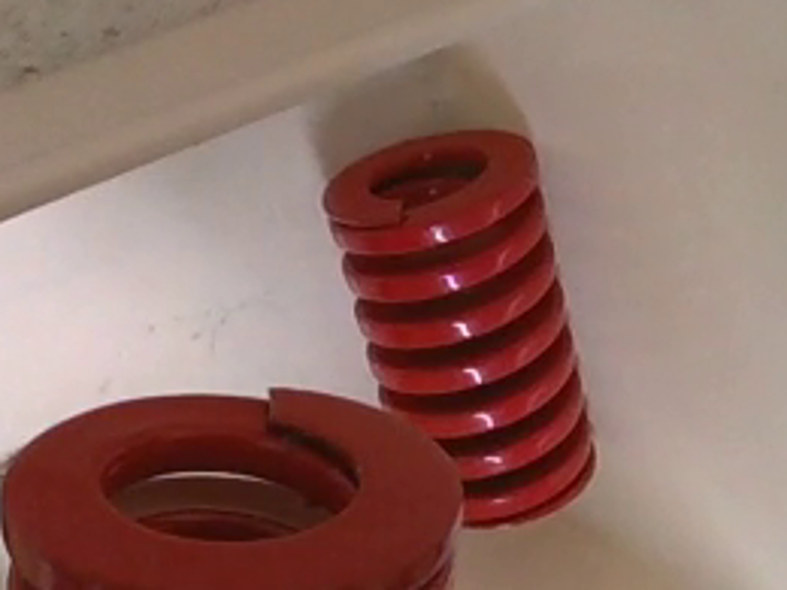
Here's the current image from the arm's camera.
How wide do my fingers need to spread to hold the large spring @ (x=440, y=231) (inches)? Close to 1.1 inches.
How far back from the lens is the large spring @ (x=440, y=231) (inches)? Roughly 6.0 inches.
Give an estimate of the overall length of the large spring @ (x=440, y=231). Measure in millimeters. I'd put the large spring @ (x=440, y=231) at 56 millimeters.
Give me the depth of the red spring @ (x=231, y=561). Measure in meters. 0.076 meters from the camera.
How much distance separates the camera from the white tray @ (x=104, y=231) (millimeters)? Maybe 166 millimeters.
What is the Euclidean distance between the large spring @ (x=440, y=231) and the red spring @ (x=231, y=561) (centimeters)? Roughly 8.5 centimeters.
